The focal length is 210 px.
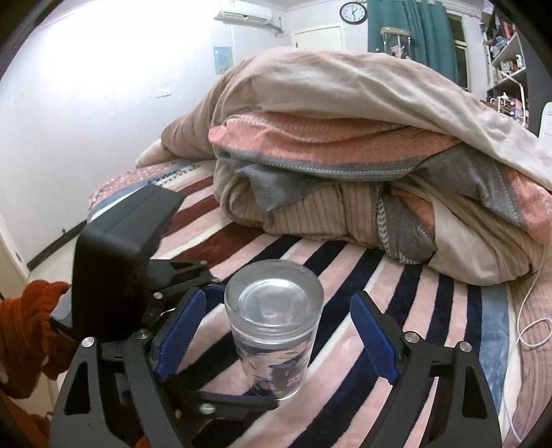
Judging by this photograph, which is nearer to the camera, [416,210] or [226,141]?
[416,210]

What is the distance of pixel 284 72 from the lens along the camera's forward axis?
280mm

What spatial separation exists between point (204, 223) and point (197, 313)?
0.345 m

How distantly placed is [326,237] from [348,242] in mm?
42

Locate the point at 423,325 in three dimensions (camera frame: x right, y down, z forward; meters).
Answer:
(0.187, 0.116, 0.203)

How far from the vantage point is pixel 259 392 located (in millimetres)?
156

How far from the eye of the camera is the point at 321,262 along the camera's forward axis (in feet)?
1.046

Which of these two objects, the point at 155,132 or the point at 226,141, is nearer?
the point at 226,141

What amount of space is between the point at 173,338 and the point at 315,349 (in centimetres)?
17.9

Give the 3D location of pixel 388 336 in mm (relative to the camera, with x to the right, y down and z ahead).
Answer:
(45, 41, 69)

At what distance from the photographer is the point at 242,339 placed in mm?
112

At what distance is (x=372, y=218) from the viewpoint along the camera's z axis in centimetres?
30.6

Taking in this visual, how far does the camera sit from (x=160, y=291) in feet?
0.467

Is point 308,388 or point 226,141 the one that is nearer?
point 308,388

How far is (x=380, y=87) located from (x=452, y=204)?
0.644ft

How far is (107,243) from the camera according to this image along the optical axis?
6.1 cm

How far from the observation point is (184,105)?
187.2 centimetres

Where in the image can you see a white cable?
(528, 327)
